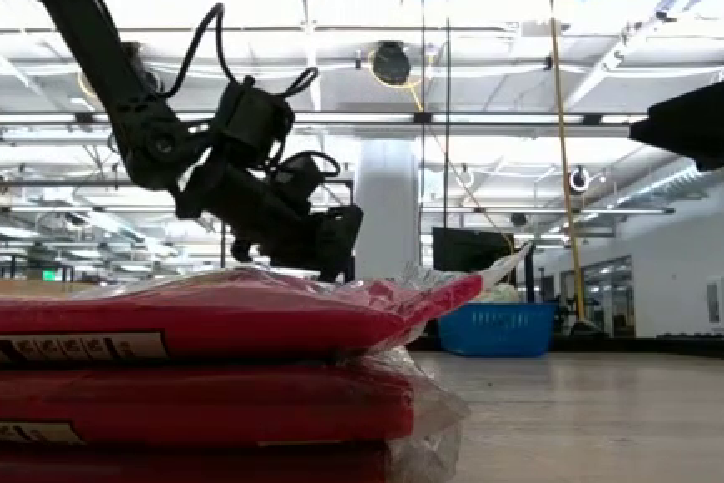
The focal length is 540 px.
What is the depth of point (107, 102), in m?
0.492
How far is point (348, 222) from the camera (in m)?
0.531
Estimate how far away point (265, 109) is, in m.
0.535
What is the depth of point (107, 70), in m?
0.485
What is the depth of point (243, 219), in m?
0.536
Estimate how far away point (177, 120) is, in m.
0.496
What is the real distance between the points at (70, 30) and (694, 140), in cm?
51.9
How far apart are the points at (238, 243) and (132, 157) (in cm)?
18.0
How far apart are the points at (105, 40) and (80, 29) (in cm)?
2.1
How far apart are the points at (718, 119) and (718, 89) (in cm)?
2.0
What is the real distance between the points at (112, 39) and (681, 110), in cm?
46.2
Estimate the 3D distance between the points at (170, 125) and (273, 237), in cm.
14.8
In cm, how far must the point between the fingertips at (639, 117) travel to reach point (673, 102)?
2.9
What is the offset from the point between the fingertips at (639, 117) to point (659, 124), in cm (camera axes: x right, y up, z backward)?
2.4, -0.1, -1.6
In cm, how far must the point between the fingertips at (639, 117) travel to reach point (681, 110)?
3.2
